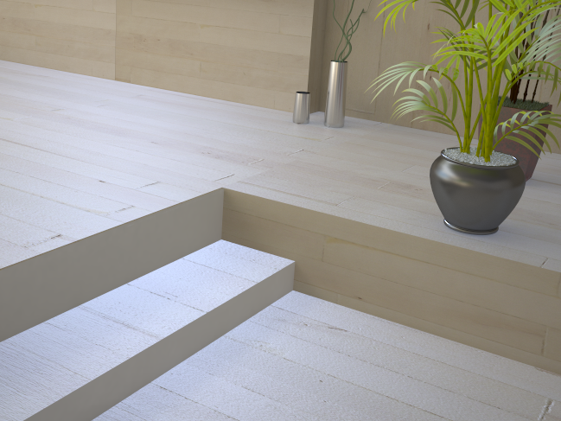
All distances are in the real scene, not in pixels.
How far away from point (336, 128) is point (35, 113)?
1.29 m

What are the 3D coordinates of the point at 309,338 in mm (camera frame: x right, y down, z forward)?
(77, 335, 2064)

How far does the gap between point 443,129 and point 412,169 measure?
0.70 m

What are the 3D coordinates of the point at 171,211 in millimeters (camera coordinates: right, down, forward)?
(-310, 2, 2181)

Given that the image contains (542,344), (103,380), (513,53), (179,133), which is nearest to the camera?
(103,380)

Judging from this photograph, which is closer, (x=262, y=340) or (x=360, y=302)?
(x=262, y=340)

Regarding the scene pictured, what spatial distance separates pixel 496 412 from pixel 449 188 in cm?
58

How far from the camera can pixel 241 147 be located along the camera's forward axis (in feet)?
9.51

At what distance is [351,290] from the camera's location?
2235 millimetres

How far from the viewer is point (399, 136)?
10.7 ft

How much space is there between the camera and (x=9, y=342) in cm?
174

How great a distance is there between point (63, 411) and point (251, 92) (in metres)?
2.36

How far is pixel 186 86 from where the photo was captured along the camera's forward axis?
12.8 ft

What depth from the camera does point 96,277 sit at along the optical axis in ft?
6.46

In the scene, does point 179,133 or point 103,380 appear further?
point 179,133

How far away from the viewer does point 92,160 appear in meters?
2.58

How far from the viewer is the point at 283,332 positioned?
2.08m

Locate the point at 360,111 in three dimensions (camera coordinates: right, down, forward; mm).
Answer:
(378, -463, 3573)

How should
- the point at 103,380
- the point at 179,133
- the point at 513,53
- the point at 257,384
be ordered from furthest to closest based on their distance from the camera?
the point at 179,133 > the point at 513,53 > the point at 257,384 > the point at 103,380

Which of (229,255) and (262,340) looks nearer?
(262,340)

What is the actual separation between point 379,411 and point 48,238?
2.90 ft

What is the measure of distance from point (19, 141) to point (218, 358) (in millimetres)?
1303

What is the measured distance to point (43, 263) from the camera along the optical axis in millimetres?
1799
